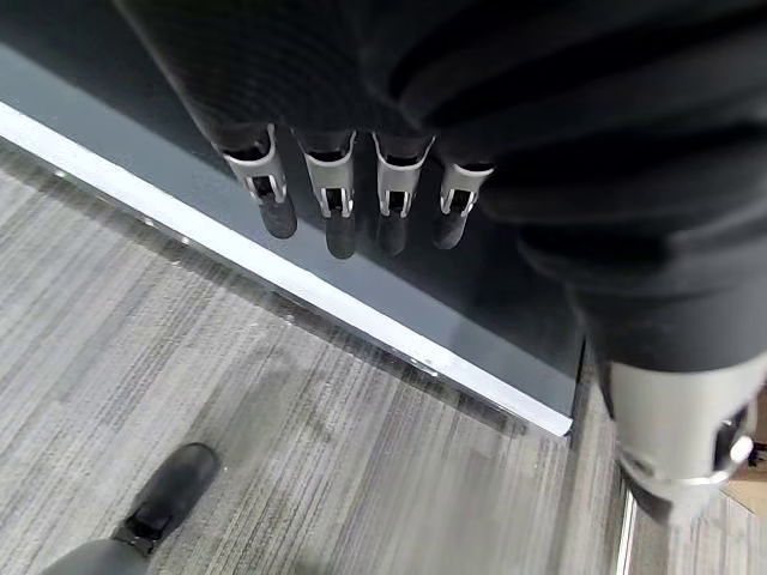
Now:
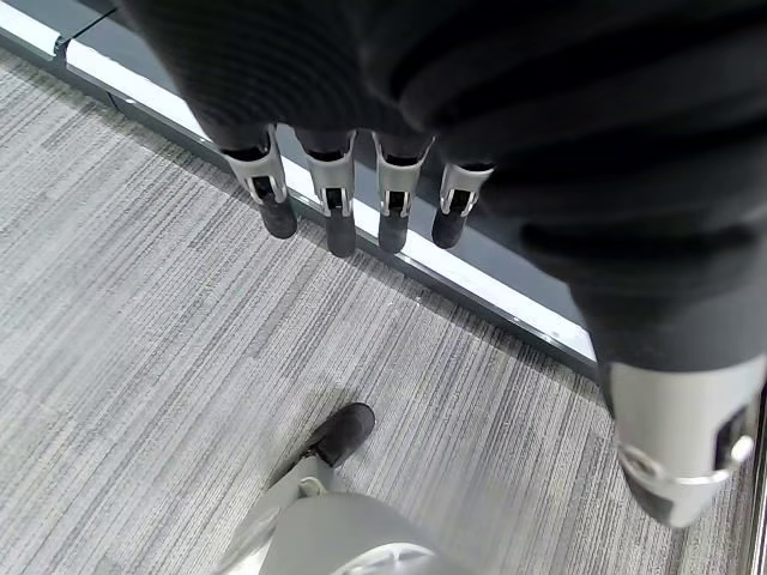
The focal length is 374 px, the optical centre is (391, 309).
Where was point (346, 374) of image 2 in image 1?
[192, 413]
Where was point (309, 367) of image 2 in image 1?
[141, 409]
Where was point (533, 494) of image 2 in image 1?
[412, 527]
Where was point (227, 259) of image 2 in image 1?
[23, 272]
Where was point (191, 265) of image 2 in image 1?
out of view
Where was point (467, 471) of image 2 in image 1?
[341, 512]
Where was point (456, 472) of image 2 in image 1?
[327, 516]
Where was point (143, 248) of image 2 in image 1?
out of view
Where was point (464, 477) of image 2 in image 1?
[336, 520]
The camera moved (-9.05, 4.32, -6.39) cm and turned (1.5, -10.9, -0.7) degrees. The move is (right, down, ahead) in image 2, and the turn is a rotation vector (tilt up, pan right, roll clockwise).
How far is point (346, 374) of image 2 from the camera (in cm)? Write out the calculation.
In image 1: (192, 413)
Lens distortion: small
Corrected for the turn = (192, 413) rotated by (-1.5, 10.9, 0.7) degrees = (274, 413)
Shift in x = 274 - 346 = -72 px
Pixels from centre = 274 - 391 = -117 px
Depth = (focal length * move right - pixels from centre * move ahead) / shift = (374 * (-9.05) - (-117) * (-6.39)) / (-72) = (-3384.7 - 747.63) / (-72) = -4132.33 / (-72) = 57.4 cm
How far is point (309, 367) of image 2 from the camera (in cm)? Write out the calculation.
In image 1: (141, 409)
Lens distortion: small
Corrected for the turn = (141, 409) rotated by (-1.5, 10.9, 0.7) degrees = (231, 407)
Shift in x = 231 - 309 = -78 px
Pixels from centre = 231 - 391 = -160 px
Depth = (focal length * move right - pixels from centre * move ahead) / shift = (374 * (-9.05) - (-160) * (-6.39)) / (-78) = (-3384.7 - 1022.4) / (-78) = -4407.1 / (-78) = 56.5 cm
